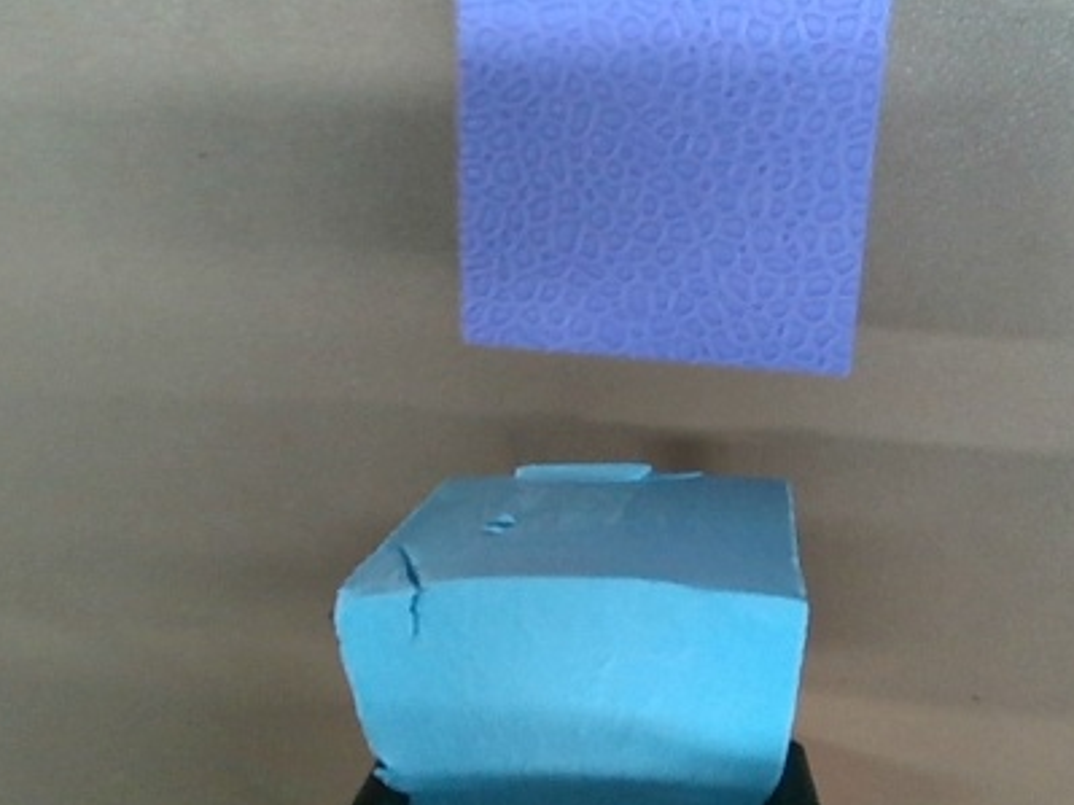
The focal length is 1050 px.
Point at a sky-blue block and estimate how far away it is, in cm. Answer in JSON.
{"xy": [577, 639], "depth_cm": 13.0}
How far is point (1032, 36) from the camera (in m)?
0.189
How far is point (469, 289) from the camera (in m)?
0.164
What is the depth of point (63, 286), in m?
0.239
